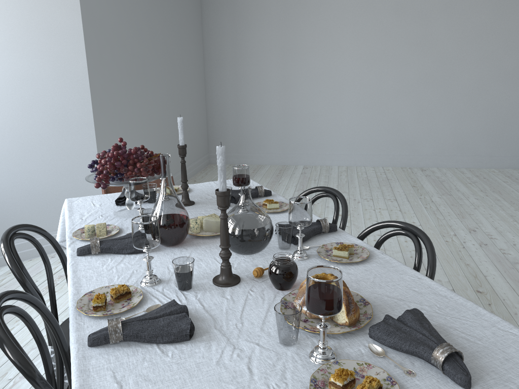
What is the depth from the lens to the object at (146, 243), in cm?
139.5
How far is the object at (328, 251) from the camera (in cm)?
160.0
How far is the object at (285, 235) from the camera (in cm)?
165.9
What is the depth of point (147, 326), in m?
1.08
